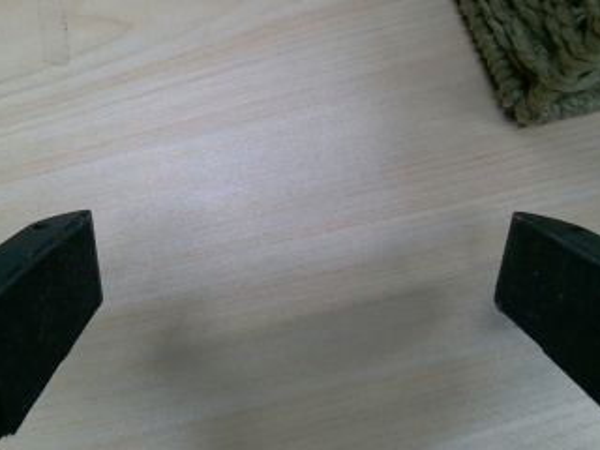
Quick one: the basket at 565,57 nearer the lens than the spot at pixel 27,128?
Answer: yes
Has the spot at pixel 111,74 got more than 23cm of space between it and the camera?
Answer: no
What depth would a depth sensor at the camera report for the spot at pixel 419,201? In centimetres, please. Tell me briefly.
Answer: Somewhere near 12.5cm.
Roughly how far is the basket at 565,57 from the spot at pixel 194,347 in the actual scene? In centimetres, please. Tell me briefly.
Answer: About 12.0cm.
